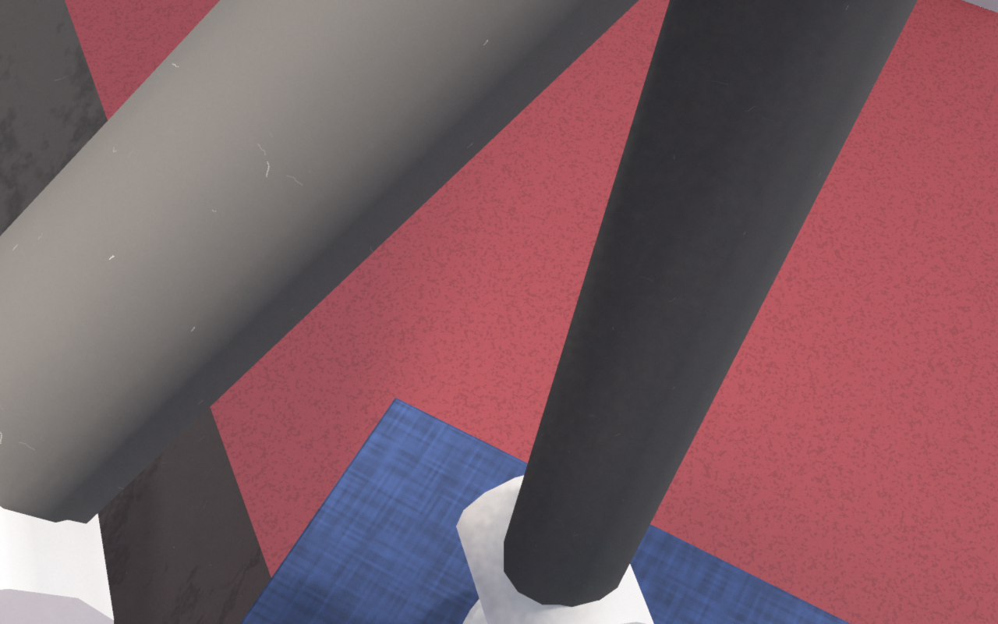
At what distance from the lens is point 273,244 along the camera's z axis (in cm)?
23.9

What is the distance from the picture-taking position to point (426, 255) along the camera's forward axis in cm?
202.4

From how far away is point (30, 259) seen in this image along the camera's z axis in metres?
0.25

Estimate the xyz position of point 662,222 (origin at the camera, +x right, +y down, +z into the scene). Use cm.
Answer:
(4.6, -2.5, 35.5)

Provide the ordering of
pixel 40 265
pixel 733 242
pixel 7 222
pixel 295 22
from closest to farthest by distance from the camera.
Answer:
pixel 295 22 → pixel 40 265 → pixel 733 242 → pixel 7 222

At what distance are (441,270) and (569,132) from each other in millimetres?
367

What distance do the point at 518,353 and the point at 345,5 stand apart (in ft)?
5.59

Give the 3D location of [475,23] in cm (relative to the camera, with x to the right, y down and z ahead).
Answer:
(-0.4, -5.2, 22.3)

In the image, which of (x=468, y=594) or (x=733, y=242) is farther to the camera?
(x=468, y=594)

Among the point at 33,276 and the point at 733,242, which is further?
the point at 733,242

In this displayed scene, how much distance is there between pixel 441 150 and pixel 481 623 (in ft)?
1.67

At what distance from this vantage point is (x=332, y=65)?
22.6 centimetres

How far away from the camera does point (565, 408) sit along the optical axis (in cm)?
45.5

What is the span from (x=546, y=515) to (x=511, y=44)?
310 millimetres

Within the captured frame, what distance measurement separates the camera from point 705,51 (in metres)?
0.31

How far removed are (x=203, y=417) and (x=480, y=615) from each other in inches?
16.78

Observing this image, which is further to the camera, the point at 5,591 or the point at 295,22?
the point at 5,591

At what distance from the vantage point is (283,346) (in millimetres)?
1923

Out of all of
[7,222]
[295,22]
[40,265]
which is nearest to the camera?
[295,22]

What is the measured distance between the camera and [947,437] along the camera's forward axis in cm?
185.4

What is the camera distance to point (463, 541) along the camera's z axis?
2.009 feet

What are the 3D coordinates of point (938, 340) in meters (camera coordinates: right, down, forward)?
(0.686, 0.044, 1.949)

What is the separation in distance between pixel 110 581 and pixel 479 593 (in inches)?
20.91
